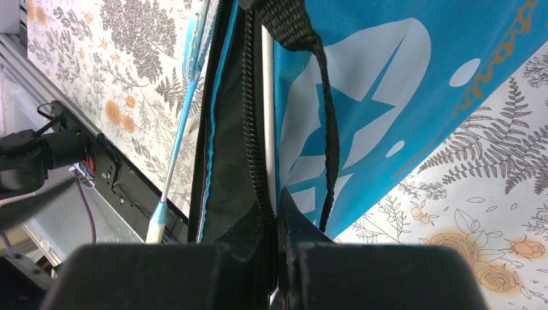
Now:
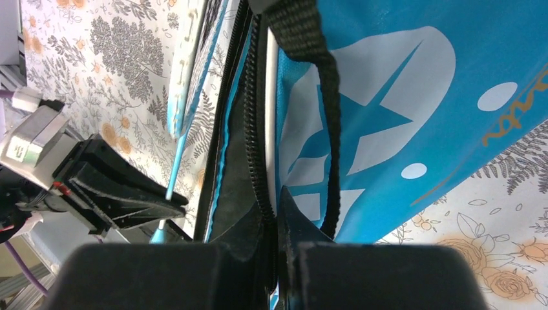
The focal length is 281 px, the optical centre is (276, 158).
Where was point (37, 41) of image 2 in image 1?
[41, 12]
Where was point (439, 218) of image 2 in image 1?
[437, 213]
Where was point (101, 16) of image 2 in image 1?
out of view
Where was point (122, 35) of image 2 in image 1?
[134, 12]
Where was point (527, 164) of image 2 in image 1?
[526, 166]
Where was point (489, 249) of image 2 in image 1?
[482, 244]
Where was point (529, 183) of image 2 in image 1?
[526, 184]
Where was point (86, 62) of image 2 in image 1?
[94, 37]
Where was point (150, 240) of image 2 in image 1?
[149, 224]
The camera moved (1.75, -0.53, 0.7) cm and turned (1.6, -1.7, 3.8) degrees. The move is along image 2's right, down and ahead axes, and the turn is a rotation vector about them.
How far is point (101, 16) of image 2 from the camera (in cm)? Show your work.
Same point in image 1: out of view, so can't triangulate
Depth ~ 38.5 cm
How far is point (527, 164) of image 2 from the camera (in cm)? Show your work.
Same point in image 1: (526, 166)
Lens distortion: small
With the camera's turn undone = (526, 166) rotated by (-1.6, 1.7, -3.8) degrees = (542, 157)
Disparity in x = 542 - 527 = 15 px
Pixels from centre = 542 - 276 = 266 px
Depth = (focal length * move right - pixels from centre * move ahead) / disparity = (281 * 1.75 - 266 * 0.7) / 15 = (491.75 - 186.2) / 15 = 305.55 / 15 = 20.4 cm
